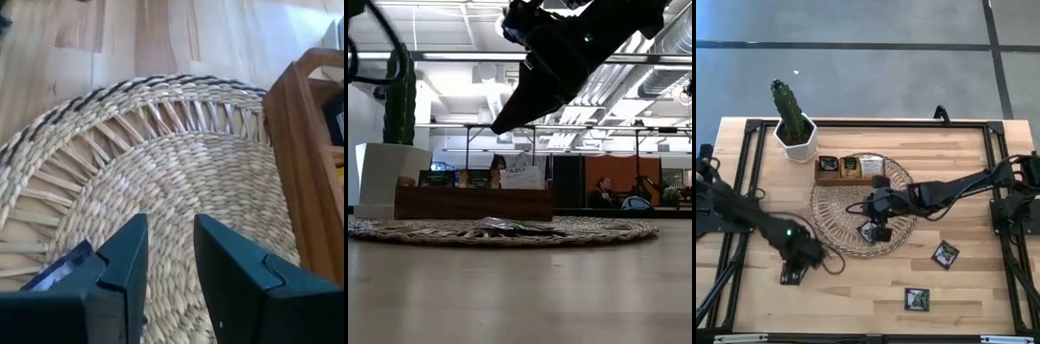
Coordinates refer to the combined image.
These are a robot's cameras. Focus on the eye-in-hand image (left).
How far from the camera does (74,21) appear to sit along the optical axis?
29.9 centimetres

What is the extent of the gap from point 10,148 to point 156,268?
0.436 feet

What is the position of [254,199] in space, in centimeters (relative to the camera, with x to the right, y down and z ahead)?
(6.4, 2.1, 25.1)

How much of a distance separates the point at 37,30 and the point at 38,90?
72 mm

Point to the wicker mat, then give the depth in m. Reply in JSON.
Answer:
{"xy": [150, 164], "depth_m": 0.242}

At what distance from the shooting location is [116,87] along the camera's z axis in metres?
0.268

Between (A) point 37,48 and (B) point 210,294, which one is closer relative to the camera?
(B) point 210,294

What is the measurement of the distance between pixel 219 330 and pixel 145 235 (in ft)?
0.105

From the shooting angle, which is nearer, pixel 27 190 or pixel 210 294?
pixel 210 294

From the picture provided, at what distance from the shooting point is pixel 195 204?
0.774 feet

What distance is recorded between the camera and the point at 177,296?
20.3 cm

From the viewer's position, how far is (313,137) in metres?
0.236

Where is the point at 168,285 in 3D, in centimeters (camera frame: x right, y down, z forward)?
(-0.3, 7.4, 20.4)

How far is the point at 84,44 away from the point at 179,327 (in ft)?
0.823

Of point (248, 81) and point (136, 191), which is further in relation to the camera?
point (248, 81)

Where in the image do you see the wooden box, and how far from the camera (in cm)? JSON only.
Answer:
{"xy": [309, 181], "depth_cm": 23.5}

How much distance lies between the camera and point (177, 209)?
9.06 inches

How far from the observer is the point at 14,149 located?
218 millimetres

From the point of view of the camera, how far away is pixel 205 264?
96mm
